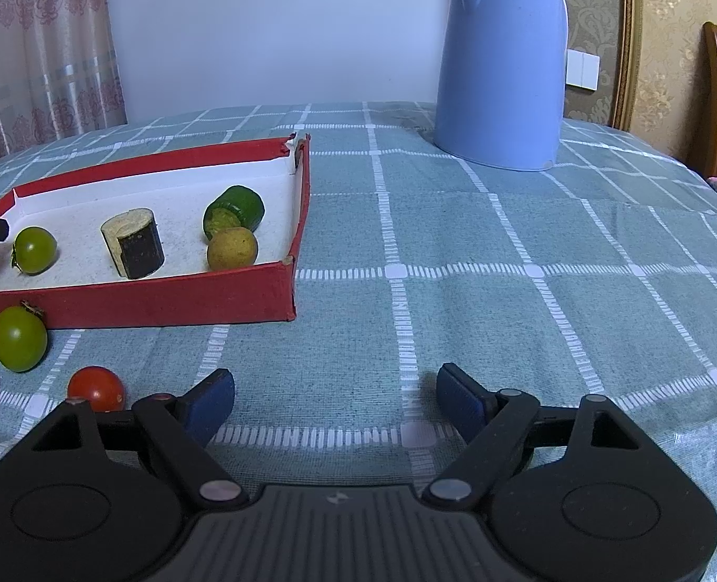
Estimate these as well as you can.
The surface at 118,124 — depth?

The camera is 115.9 cm from the surface at 118,124.

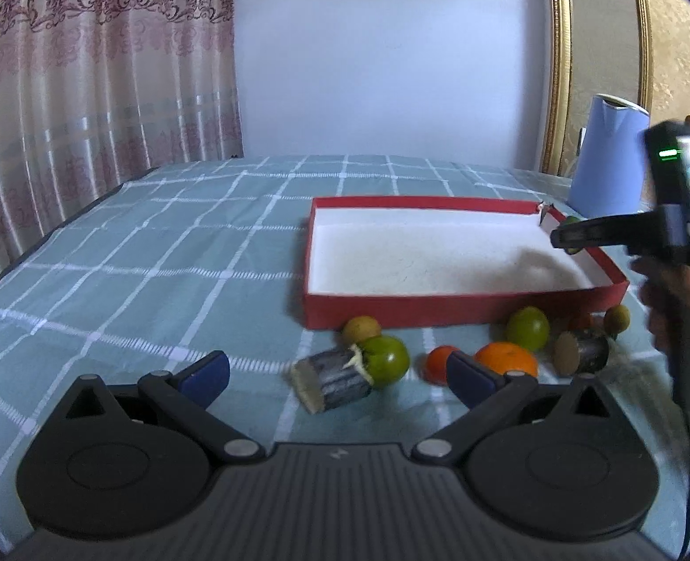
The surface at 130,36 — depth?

The camera is 62.0 cm from the surface at 130,36.

